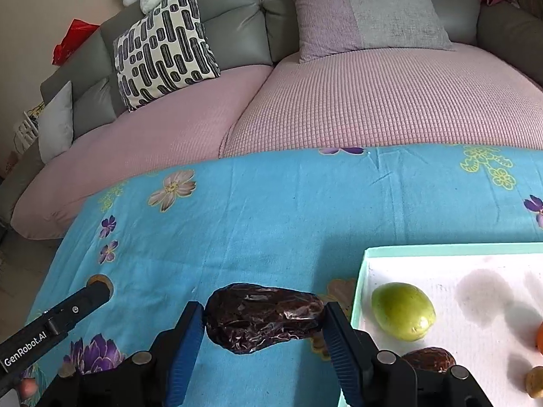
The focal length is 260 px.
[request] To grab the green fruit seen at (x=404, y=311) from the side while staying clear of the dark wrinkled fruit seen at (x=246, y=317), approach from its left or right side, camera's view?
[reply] right
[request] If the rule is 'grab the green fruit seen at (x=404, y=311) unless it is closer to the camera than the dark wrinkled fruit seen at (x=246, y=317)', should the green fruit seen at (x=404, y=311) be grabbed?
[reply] yes
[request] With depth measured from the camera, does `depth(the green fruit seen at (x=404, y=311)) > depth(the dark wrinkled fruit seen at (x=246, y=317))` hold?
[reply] yes
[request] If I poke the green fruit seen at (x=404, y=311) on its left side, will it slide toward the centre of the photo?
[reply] no
